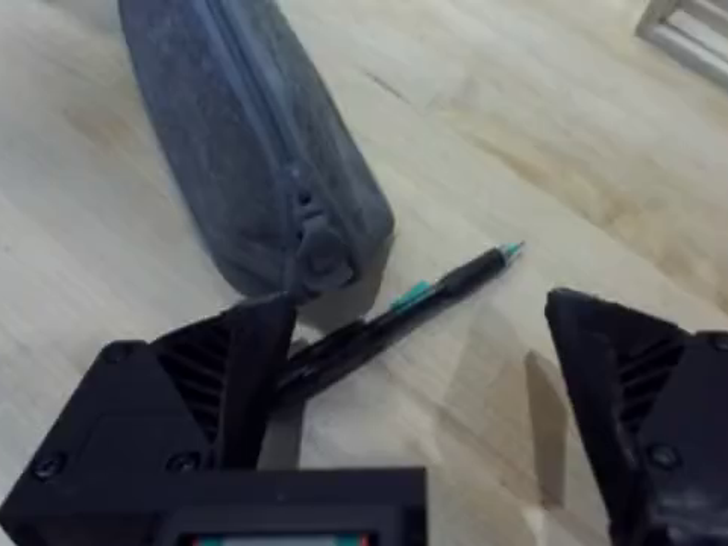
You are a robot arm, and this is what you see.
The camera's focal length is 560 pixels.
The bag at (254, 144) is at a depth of 0.190 metres.
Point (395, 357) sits 0.242 metres from the camera.
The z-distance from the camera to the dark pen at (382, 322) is 0.240 metres.
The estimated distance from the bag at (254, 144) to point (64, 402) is 0.127 metres.
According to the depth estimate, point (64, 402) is 0.226 metres from the camera.
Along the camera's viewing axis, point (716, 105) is 0.335 metres out.
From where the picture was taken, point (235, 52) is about 0.192 metres away.
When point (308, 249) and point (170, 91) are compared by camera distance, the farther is point (170, 91).
